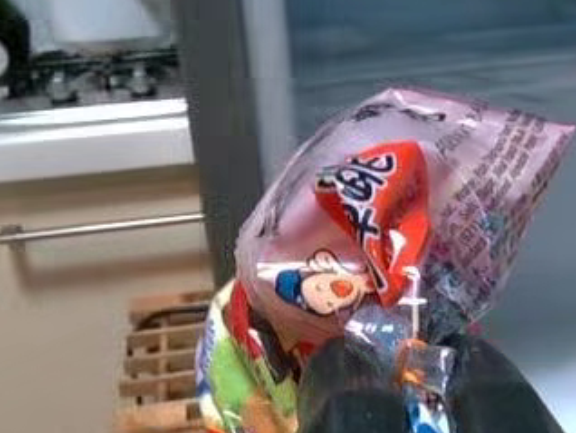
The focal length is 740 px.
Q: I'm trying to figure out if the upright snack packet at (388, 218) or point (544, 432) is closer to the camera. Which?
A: point (544, 432)
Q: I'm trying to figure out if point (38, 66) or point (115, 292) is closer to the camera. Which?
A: point (115, 292)
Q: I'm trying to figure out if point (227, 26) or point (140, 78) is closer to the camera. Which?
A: point (227, 26)
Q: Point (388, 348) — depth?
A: about 81 millimeters
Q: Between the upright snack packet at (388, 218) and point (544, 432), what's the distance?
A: about 32 millimeters
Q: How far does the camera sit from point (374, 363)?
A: about 80 millimeters
